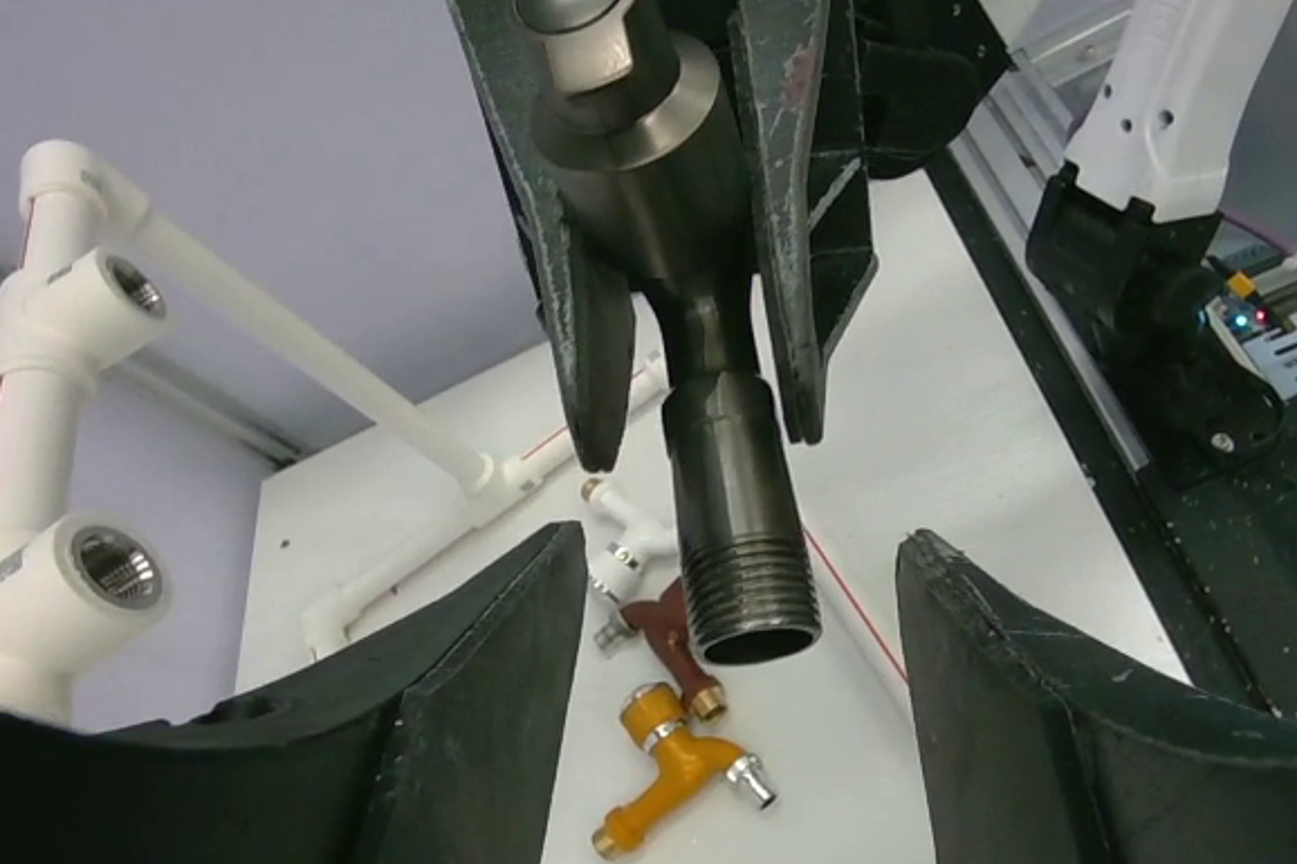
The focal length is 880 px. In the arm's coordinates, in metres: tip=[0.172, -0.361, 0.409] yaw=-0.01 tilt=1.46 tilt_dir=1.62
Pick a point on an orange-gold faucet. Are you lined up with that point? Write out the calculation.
Orange-gold faucet: at (690, 759)
Spot straight below the gripper: (735, 553)
Gap right in the picture ≈ -0.207 m
Gap up in the picture ≈ 0.061 m (as if seen from straight overhead; perspective puts the point's pixel below the landing spot)
Picture right, in the arm's axes = (cos(yaw), sin(yaw)) = (cos(-0.01), sin(-0.01)) = (1.000, -0.010)
Picture up, in the arm's axes = (-sin(yaw), cos(yaw)) = (0.010, 1.000)
Move = gap right × picture right + gap up × picture up = -0.207 × (1.000, -0.010) + 0.061 × (0.010, 1.000) = (-0.206, 0.063) m
Goal = tip + move = (0.172, -0.361) + (-0.206, 0.063) = (-0.034, -0.298) m
Length of the move = √((-0.206)² + 0.063²) = 0.215 m
Lined up (within 0.02 m)? 0.215 ≥ 0.02, so no
